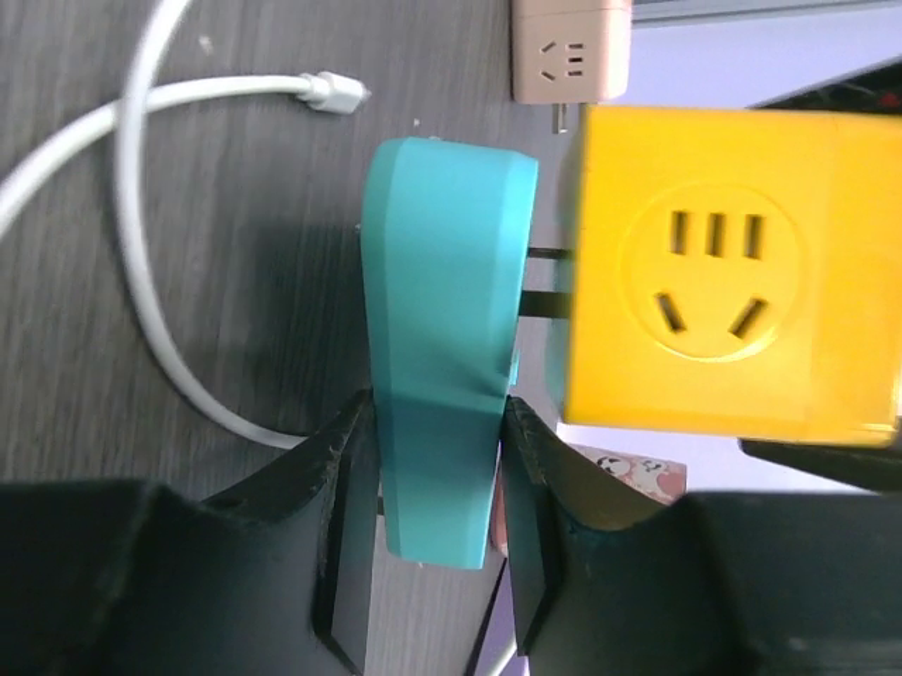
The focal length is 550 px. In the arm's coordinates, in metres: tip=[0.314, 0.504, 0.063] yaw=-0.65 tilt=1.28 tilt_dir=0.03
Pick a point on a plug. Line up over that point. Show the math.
Plug: pixel (571, 42)
Spot straight below the gripper: (304, 383)
Error right in the picture ≈ 0.177 m
Error up in the picture ≈ 0.136 m
Picture right, in the arm's axes = (cos(yaw), sin(yaw)) = (cos(-0.65), sin(-0.65)) = (0.796, -0.605)
Picture up, in the arm's axes = (-sin(yaw), cos(yaw)) = (0.605, 0.796)
Move = error right × picture right + error up × picture up = 0.177 × (0.796, -0.605) + 0.136 × (0.605, 0.796) = (0.223, 0.001) m
Target = tip + move = (0.314, 0.504) + (0.223, 0.001) = (0.537, 0.505) m
Length of the move = √(0.223² + 0.001²) = 0.223 m
Lined up to begin with (within 0.02 m)? 0.223 ≥ 0.02, so no
